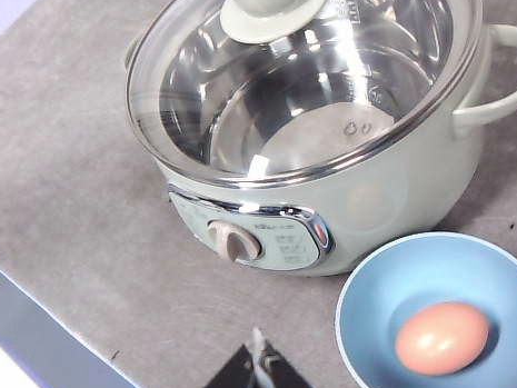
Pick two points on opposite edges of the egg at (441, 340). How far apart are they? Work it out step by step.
Real size ≈ 4.4 cm
Edges: (441, 302), (441, 374)
Apparent size = 374 - 302 = 72 px
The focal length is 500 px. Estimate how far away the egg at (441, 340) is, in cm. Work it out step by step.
Depth = focal length × real size / apparent size = 500 × 4.4 / 72 = 30.6 cm
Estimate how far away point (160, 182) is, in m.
0.509
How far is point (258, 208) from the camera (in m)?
0.306
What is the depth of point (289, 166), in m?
0.414
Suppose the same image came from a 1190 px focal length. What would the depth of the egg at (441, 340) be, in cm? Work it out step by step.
Depth = focal length × real size / apparent size = 1190 × 4.4 / 72 = 72.7 cm
